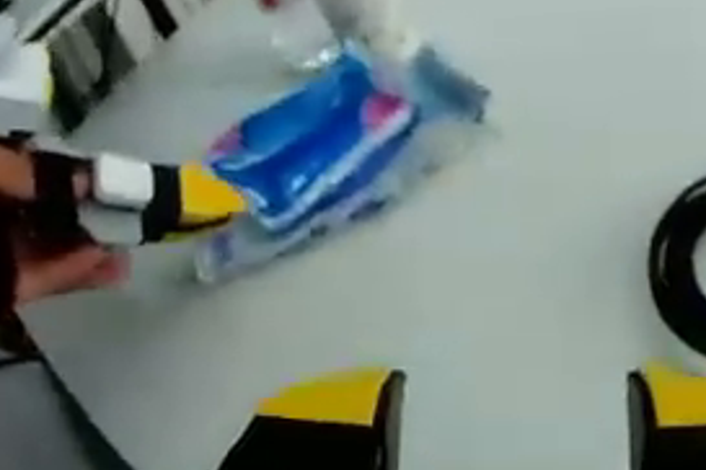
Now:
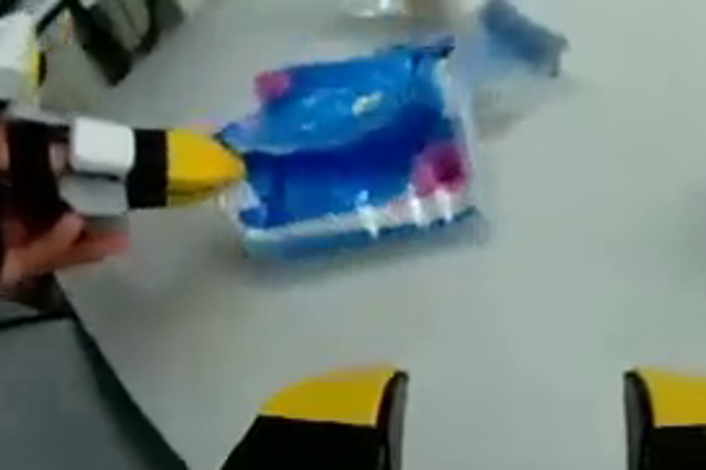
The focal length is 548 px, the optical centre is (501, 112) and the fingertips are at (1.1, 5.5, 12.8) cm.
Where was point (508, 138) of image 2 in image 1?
[438, 182]
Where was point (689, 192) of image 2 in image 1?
[604, 226]
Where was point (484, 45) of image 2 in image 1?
[417, 94]
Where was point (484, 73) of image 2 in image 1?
[418, 120]
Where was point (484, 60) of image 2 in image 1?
[417, 108]
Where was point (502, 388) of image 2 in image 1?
[446, 409]
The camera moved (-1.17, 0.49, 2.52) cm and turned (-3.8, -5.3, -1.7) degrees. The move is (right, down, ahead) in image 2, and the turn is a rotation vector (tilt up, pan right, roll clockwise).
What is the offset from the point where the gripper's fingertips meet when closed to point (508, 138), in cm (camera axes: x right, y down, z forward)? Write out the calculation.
Same point in image 1: (438, 182)
Lens distortion: small
With the camera's turn undone = (438, 182) rotated by (3.8, 5.3, 1.7) degrees = (488, 144)
Disparity in x = 488 - 508 = -20 px
Pixels from centre = 488 - 501 = -13 px
Depth = (focal length * move right - pixels from centre * move ahead) / disparity = (548 * (-1.17) - (-13) * 2.52) / (-20) = (-641.16 - (-32.76)) / (-20) = -608.4 / (-20) = 30.4 cm
Right of the camera = (x - centre x) * depth / focal length = (508 - 501) * 30.4 / 548 = 0.4 cm
Down from the camera = (y - centre y) * depth / focal length = (138 - 112) * 30.4 / 548 = 1.4 cm
From the fingertips = (right, down, depth) - fingertips = (0.4, 1.4, 30.4) - (1.1, 5.5, 12.8) = (-0.7, -4.1, 17.6) cm
Between the fingers? no
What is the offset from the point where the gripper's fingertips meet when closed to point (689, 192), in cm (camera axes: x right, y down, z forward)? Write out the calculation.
Same point in image 1: (604, 226)
Lens distortion: too large to triangulate
Estimated depth ≈ 24.2 cm
Right of the camera ≈ 8.7 cm
Down from the camera ≈ 3.7 cm
From the fingertips = (right, down, depth) - fingertips = (8.7, 3.7, 24.2) - (1.1, 5.5, 12.8) = (7.6, -1.8, 11.4) cm
Between the fingers? no
